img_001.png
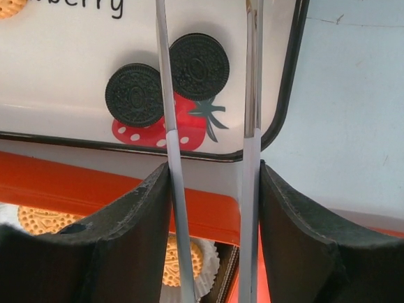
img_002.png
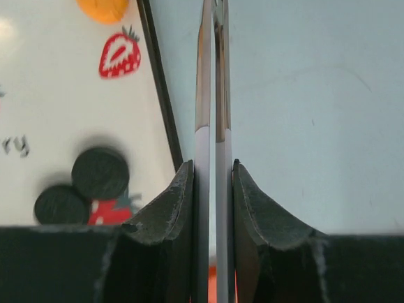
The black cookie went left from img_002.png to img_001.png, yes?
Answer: no
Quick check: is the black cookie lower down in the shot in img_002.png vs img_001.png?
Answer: yes
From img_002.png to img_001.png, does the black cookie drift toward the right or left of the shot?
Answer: right
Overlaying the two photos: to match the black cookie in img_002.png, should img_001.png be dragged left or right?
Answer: left
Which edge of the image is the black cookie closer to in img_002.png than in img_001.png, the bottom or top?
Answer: bottom
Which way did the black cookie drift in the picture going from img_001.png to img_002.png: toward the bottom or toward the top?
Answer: toward the bottom
